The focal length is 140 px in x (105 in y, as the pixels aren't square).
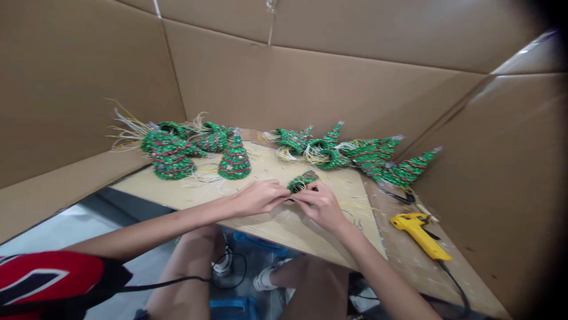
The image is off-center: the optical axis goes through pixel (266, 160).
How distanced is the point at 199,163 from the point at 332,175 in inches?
18.56

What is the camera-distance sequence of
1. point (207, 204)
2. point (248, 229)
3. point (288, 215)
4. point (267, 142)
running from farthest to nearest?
1. point (267, 142)
2. point (288, 215)
3. point (248, 229)
4. point (207, 204)

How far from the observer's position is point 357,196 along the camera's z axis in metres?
0.445

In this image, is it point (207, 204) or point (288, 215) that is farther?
point (288, 215)

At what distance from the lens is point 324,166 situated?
519mm

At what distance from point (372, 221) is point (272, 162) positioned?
1.192 ft

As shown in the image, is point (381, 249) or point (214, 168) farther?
point (214, 168)

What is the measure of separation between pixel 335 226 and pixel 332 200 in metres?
0.056

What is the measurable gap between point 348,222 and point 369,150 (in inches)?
15.56

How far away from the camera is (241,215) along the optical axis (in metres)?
0.240

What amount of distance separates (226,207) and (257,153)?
0.351 metres

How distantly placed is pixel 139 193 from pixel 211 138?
0.278 m

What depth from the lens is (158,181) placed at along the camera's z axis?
1.248 feet

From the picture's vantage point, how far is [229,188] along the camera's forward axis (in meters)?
0.390

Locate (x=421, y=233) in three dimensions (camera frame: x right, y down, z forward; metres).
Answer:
(0.366, 0.229, 0.333)

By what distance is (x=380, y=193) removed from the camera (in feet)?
1.543

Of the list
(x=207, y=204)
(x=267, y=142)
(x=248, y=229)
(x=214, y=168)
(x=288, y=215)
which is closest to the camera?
(x=207, y=204)

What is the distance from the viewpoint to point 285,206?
370 millimetres

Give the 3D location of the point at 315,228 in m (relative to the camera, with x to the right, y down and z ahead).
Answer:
(0.112, 0.209, 0.324)

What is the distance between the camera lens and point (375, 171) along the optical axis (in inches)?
20.06

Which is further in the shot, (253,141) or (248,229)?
(253,141)

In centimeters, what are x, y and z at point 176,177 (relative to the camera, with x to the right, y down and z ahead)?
(-24.4, 6.2, 38.2)

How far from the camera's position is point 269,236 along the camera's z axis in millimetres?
295
